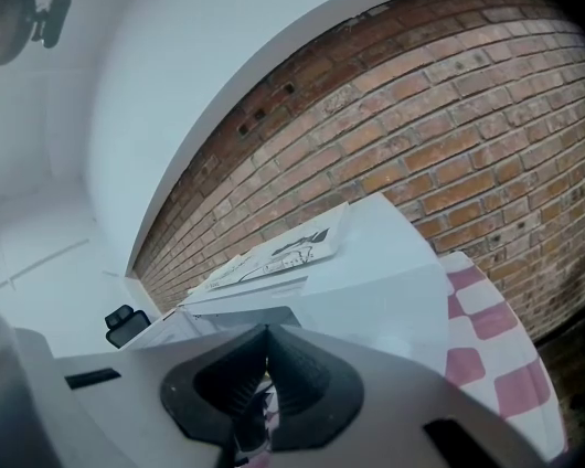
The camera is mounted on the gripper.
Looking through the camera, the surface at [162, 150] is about 18.5in away.
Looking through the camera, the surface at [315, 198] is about 19.6in away.
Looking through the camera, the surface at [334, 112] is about 15.5in away.
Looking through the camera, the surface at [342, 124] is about 15.8in away.
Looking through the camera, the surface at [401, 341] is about 4.0in away.
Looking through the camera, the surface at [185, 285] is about 40.1in away.
